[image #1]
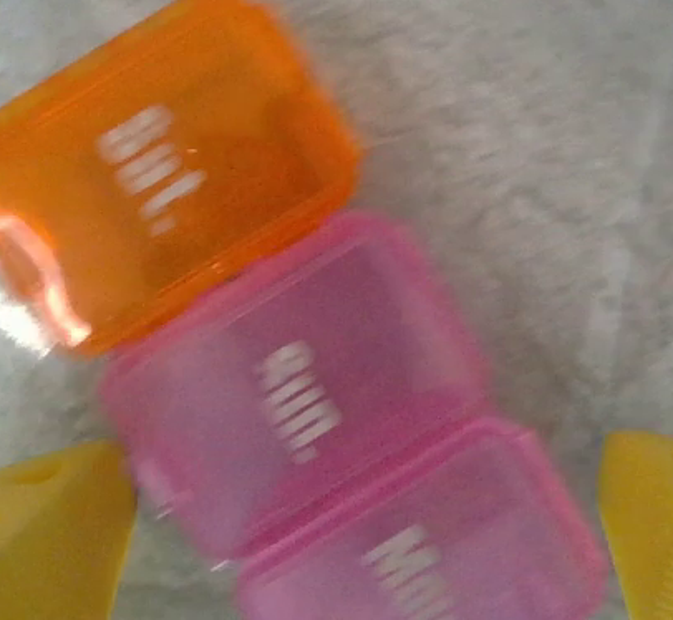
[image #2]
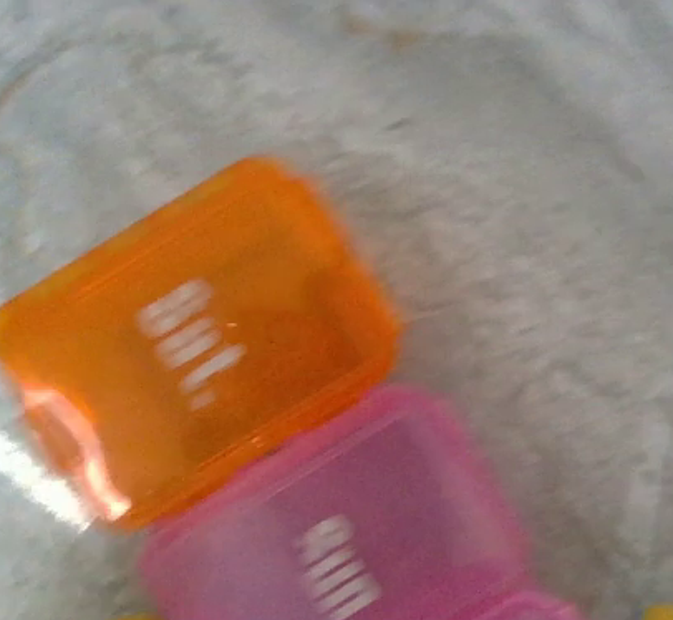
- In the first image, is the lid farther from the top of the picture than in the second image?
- no
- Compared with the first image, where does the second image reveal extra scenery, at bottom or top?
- top
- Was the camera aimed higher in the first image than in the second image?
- no
